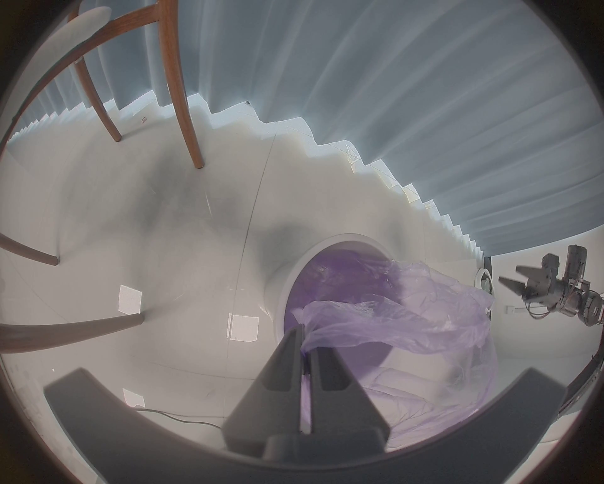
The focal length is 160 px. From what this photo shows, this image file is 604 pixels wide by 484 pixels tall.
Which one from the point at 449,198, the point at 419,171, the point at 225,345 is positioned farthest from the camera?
the point at 449,198

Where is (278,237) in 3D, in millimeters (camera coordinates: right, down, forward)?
(-65, -14, 437)

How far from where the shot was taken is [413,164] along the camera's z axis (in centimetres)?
54.2

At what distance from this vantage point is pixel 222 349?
0.33 metres

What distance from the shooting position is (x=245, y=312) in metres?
0.37

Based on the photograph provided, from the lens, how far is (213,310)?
0.35 m

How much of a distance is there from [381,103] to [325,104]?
6.84 inches

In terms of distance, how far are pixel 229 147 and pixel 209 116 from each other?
6.36 inches

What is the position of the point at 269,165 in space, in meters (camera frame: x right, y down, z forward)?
(-0.102, -0.238, 0.467)

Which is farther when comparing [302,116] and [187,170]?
[302,116]

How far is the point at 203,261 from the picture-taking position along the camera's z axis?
0.36 meters

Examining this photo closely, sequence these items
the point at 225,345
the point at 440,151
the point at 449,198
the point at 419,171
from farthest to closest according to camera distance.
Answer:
1. the point at 449,198
2. the point at 419,171
3. the point at 440,151
4. the point at 225,345

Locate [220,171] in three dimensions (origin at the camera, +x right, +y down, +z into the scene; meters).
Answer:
(-0.231, -0.201, 0.410)

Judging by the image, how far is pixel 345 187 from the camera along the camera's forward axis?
0.55 metres

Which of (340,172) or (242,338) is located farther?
(340,172)

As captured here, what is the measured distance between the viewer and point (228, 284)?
37.2 centimetres

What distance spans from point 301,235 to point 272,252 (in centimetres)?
9.7

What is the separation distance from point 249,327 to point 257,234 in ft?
0.78

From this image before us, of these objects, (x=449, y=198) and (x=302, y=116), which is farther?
(x=449, y=198)

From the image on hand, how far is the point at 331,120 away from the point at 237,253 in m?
0.46

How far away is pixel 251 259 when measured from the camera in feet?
1.32

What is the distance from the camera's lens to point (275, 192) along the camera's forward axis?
0.46m

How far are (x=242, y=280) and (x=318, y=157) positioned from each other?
47.6 centimetres
